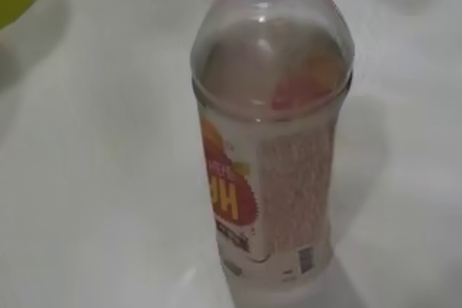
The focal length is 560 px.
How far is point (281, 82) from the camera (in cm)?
21.0
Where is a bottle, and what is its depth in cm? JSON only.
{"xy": [271, 72], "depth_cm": 20.9}
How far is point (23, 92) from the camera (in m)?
0.457
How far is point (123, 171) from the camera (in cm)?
40.0
